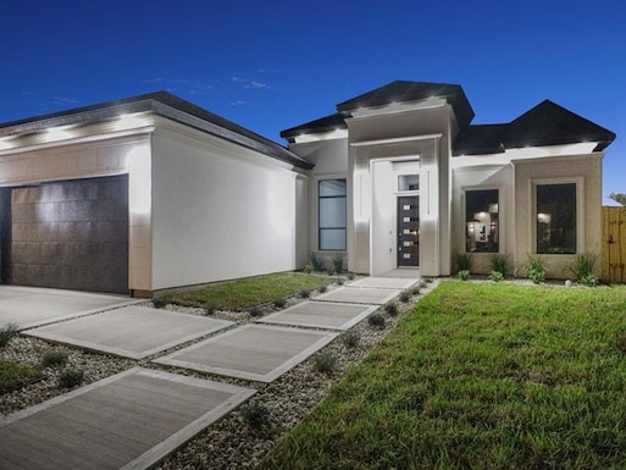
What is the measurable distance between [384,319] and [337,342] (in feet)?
4.72

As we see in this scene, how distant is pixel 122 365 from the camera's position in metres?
4.12

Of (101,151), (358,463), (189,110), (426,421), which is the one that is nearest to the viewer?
(358,463)

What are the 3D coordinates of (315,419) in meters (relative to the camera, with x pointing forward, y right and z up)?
(2.71, 0.03, -1.45)

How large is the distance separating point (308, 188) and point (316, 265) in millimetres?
3041

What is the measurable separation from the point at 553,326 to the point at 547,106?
10069mm

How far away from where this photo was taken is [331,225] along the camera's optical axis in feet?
44.1

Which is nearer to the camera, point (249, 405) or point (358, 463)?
point (358, 463)

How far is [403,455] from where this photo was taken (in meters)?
2.16

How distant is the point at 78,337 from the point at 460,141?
11832mm

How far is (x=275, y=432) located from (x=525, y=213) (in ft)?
34.1

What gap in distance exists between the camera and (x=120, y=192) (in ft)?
28.1

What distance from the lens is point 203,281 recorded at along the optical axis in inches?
357

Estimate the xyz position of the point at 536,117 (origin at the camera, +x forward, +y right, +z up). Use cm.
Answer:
(1156, 769, 401)

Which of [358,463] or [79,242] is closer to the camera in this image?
[358,463]

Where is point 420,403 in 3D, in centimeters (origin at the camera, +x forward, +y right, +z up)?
(290, 92, -144)

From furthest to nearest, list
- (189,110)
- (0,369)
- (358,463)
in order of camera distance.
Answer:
1. (189,110)
2. (0,369)
3. (358,463)

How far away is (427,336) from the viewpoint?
15.6ft

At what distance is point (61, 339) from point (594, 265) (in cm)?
1224

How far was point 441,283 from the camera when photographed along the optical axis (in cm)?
941

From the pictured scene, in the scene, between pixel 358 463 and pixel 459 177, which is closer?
pixel 358 463

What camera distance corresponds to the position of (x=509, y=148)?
10.6m

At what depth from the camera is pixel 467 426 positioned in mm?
2459
